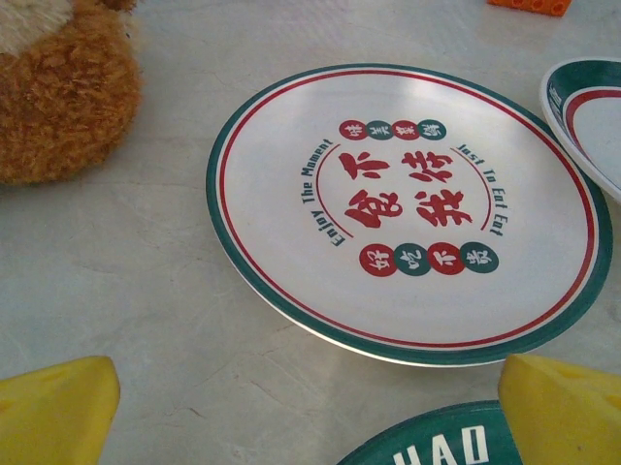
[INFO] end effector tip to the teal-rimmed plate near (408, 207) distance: 0.113 meters
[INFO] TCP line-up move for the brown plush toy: left: 0.100 meters, up: 0.059 meters
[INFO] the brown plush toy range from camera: 0.152 meters
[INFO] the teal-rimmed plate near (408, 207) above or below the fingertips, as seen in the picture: above
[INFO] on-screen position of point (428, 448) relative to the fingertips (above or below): below
